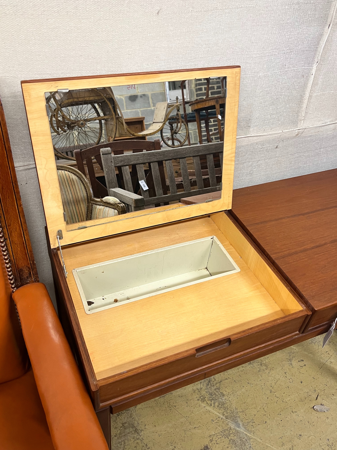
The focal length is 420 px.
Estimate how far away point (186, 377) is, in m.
0.919
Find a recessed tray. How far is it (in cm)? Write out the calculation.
Position in the image: (152, 273)
Endpoints: (79, 291), (228, 254)
Apparent span = sqrt((228 - 79)^2 + (291 - 254)^2) = 154 px
Real span ≈ 42.5 cm
Distance from the camera = focal length * real span / apparent span = 420 * 42.5 / 154 = 115.9 cm
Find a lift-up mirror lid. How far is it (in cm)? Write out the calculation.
Position in the image: (118, 125)
Endpoints: (37, 168), (235, 125)
Apparent span = sqrt((235 - 37)^2 + (168 - 125)^2) = 203 px
Real span ≈ 49.7 cm
Distance from the camera = focal length * real span / apparent span = 420 * 49.7 / 203 = 102.8 cm
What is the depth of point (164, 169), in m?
1.103
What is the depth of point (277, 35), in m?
1.153
